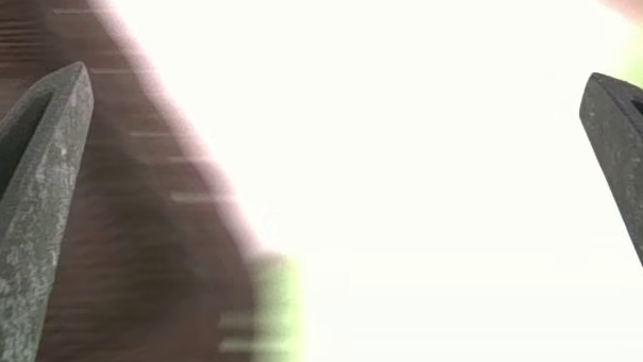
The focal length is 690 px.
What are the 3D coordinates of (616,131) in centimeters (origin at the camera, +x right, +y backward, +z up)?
(4.7, -11.2, 0.8)

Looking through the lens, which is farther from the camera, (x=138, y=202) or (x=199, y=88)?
(x=199, y=88)

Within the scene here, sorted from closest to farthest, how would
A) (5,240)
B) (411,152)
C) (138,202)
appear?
1. (5,240)
2. (138,202)
3. (411,152)

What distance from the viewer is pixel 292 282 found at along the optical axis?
11.36 inches

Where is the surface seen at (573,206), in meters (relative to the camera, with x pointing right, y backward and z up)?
(0.106, -0.299, -0.010)

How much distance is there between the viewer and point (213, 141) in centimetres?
30.3

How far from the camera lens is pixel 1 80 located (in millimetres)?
283

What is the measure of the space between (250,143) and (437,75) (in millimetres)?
89

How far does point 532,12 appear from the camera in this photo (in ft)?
1.039

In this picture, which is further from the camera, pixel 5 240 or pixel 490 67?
pixel 490 67

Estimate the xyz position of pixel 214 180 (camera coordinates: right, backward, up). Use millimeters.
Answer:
(-30, -193, 0)

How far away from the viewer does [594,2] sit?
318mm

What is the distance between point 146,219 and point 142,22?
96mm

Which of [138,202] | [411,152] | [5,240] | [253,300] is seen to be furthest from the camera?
[411,152]

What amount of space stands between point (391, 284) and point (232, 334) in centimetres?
11.6

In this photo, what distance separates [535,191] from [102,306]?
0.609ft

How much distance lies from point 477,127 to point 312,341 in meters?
0.115

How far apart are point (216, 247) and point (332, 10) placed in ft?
0.538

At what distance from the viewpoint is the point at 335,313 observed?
0.287 metres

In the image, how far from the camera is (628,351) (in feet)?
0.948

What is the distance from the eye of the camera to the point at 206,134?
30.3 cm

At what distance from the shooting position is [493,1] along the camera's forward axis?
1.042 ft

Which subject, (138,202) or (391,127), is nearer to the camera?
(138,202)
